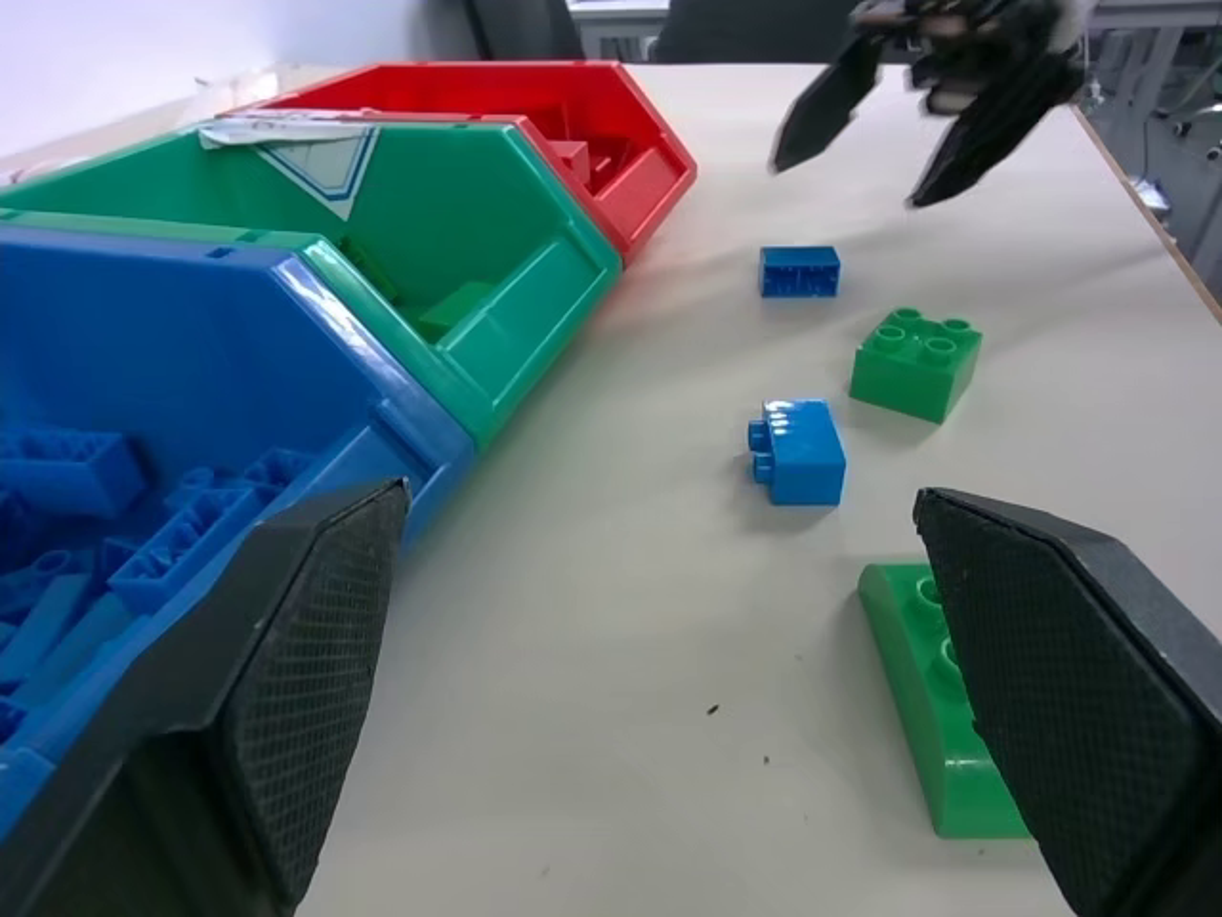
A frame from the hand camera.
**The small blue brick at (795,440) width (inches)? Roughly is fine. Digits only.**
1

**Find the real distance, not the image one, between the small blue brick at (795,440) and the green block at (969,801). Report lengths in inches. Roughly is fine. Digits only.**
4

